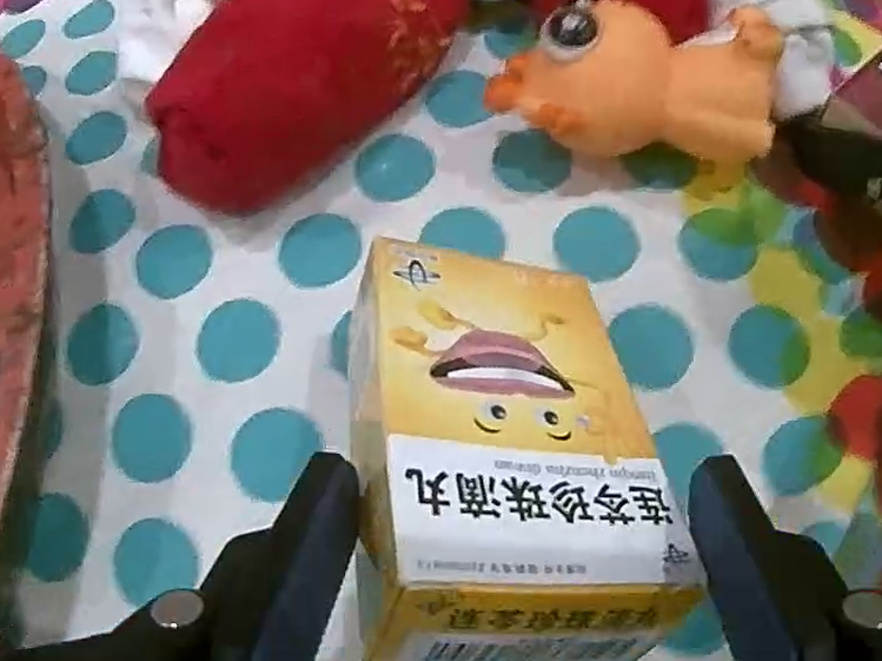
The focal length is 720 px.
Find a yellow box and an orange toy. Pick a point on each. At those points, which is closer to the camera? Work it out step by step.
Yellow box: at (523, 520), depth ≈ 10.2 cm
Orange toy: at (608, 84), depth ≈ 18.2 cm
Comparison: 10.2 < 18.2
Closer to the camera: yellow box
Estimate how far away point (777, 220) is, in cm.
20.7
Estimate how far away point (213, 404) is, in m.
0.172
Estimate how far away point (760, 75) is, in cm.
18.0
